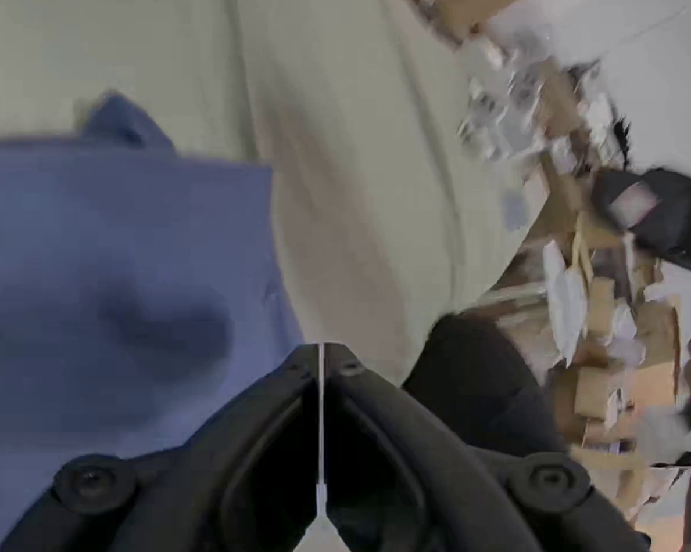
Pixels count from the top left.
the point at [456, 21]/the point at [219, 0] farther from lens: point at [456, 21]
more distant of the point at [335, 136] / the point at [146, 9]: point at [335, 136]
lens-to-point at [144, 121] distance (cm): 13.5
line length the point at [456, 21] to the point at [70, 83] (cm): 103.0
depth reading for the point at [389, 203] (cm): 27.4
